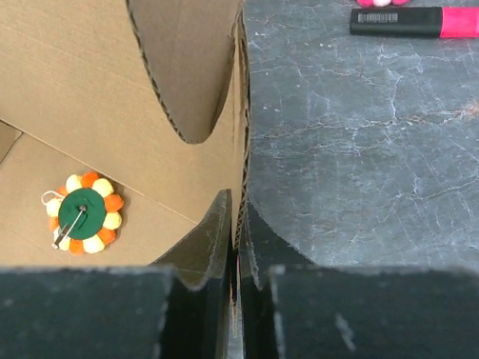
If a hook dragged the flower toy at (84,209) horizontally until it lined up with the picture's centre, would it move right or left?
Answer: Right
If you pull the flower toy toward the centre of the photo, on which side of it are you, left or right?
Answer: Right
